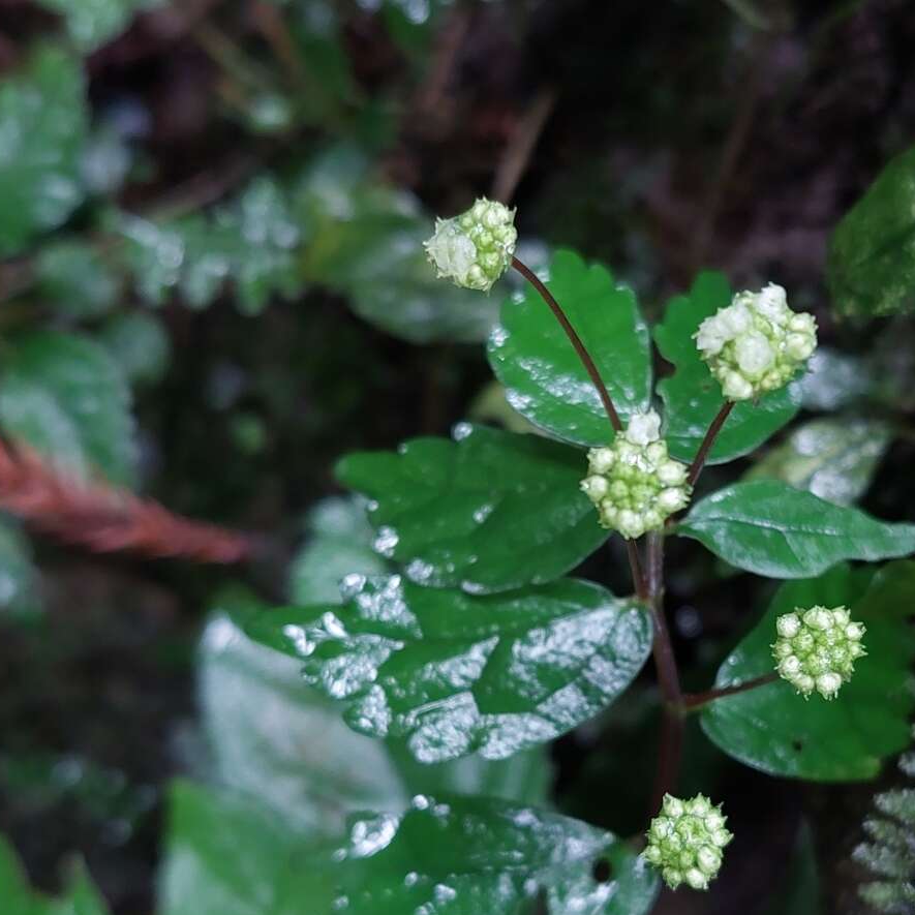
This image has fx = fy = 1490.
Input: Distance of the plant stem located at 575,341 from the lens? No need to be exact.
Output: about 11 cm
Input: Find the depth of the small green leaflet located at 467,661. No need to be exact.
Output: about 12 cm
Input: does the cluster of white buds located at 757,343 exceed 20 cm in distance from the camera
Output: no
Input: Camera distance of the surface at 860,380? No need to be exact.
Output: about 16 cm
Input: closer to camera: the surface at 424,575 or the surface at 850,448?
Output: the surface at 424,575
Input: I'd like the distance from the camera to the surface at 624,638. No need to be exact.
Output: about 12 cm
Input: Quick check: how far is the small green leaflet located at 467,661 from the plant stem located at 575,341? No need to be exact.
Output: about 3 cm
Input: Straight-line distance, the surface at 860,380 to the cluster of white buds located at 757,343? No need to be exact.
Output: about 6 cm
